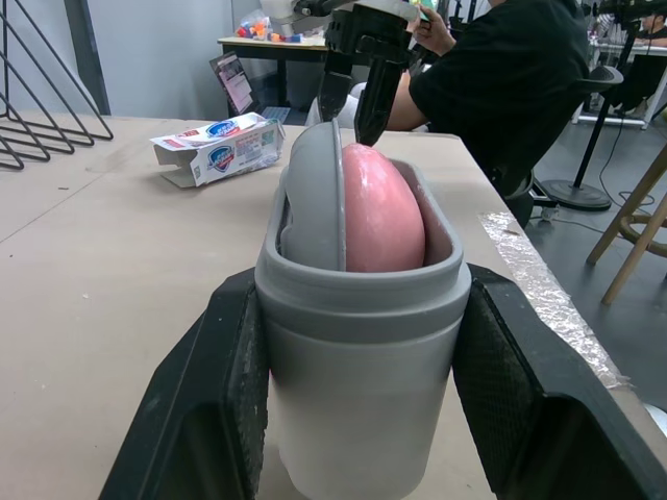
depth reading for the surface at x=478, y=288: 3.0 inches
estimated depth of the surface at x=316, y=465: 3.5 inches
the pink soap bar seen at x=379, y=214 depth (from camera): 3.0 inches
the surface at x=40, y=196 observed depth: 13.7 inches
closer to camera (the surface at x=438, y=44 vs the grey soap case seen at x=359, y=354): the grey soap case seen at x=359, y=354
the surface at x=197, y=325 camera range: 2.7 inches
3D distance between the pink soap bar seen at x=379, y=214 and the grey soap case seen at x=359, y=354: 1.0 inches
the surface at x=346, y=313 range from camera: 2.6 inches
